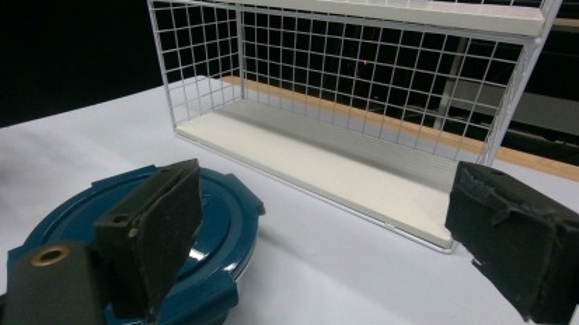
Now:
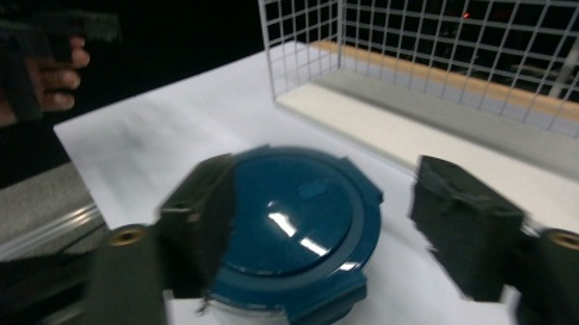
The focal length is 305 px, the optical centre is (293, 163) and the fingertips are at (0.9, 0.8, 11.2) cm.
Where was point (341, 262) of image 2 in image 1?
[215, 267]
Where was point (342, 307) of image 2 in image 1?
[217, 313]
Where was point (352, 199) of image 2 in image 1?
[232, 210]
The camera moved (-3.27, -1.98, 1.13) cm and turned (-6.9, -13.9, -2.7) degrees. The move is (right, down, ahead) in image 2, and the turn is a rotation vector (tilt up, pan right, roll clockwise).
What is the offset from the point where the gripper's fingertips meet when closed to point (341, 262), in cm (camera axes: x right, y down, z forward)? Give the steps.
In image 1: (215, 267)
Lens distortion: small
With the camera's turn undone = (215, 267) rotated by (6.9, 13.9, 2.7) degrees = (288, 223)
Disparity in x = 288 - 341 = -53 px
Pixels from centre = 288 - 293 = -5 px
Depth = (focal length * move right - pixels from centre * move ahead) / disparity = (305 * (-3.27) - (-5) * 1.13) / (-53) = (-997.35 - (-5.65)) / (-53) = -991.7 / (-53) = 18.7 cm
Right of the camera = (x - centre x) * depth / focal length = (341 - 293) * 18.7 / 305 = 2.9 cm
Down from the camera = (y - centre y) * depth / focal length = (262 - 163) * 18.7 / 305 = 6.1 cm
Offset = (right, down, depth) - fingertips = (2.9, 6.1, 18.7) - (0.9, 0.8, 11.2) = (2.0, 5.3, 7.5) cm
If I closed now, would that point be between the fingertips? no
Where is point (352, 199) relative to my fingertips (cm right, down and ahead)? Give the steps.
In image 1: (232, 210)
Lens distortion: small
With the camera's turn undone = (232, 210) rotated by (6.9, 13.9, 2.7) degrees = (306, 171)
Disparity in x = 306 - 352 = -46 px
Pixels from centre = 306 - 293 = 13 px
Depth = (focal length * move right - pixels from centre * move ahead) / disparity = (305 * (-3.27) - 13 * 1.13) / (-46) = (-997.35 - 14.69) / (-46) = -1012.04 / (-46) = 22.0 cm
Right of the camera = (x - centre x) * depth / focal length = (352 - 293) * 22.0 / 305 = 4.3 cm
Down from the camera = (y - centre y) * depth / focal length = (199 - 163) * 22.0 / 305 = 2.6 cm
Offset = (right, down, depth) - fingertips = (4.3, 2.6, 22.0) - (0.9, 0.8, 11.2) = (3.4, 1.8, 10.8) cm
If I closed now, would that point be between the fingertips? no
